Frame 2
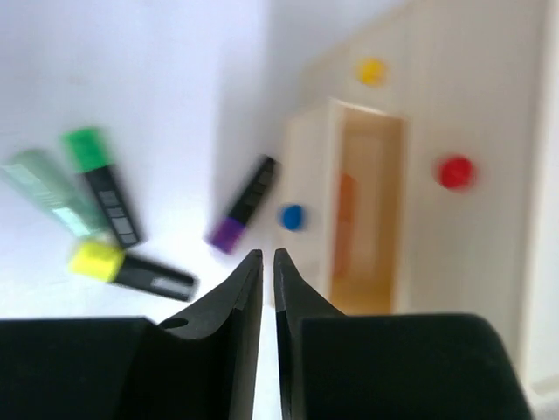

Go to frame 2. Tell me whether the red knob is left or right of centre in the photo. Right.
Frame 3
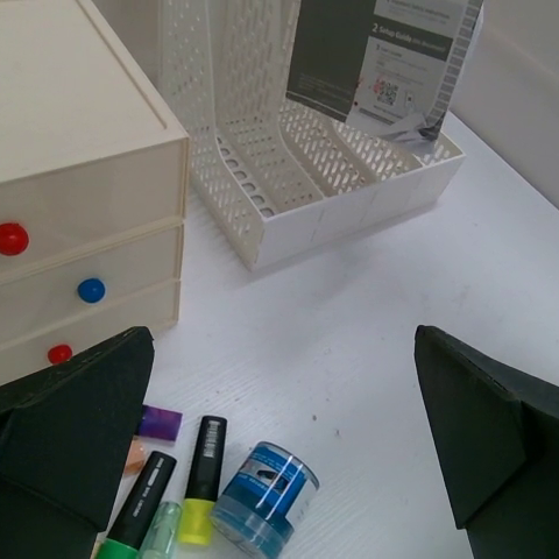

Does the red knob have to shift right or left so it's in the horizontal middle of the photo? Right.
